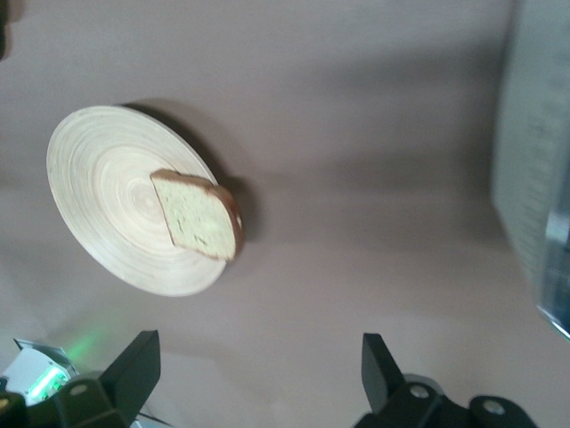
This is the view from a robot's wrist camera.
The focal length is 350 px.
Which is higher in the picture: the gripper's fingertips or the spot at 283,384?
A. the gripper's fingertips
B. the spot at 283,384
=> A
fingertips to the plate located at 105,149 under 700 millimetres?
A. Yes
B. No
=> A
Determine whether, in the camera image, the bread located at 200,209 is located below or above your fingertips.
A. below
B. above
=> B
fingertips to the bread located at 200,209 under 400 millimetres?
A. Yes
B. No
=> A
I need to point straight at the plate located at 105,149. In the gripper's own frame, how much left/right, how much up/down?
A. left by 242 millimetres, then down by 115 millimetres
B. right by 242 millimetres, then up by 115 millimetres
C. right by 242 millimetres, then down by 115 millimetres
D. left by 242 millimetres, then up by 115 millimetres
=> D
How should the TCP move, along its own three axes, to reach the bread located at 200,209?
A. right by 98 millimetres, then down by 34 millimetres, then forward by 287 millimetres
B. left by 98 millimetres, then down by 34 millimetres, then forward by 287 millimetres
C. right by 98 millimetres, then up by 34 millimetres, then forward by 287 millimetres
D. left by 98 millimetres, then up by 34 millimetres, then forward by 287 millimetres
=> D
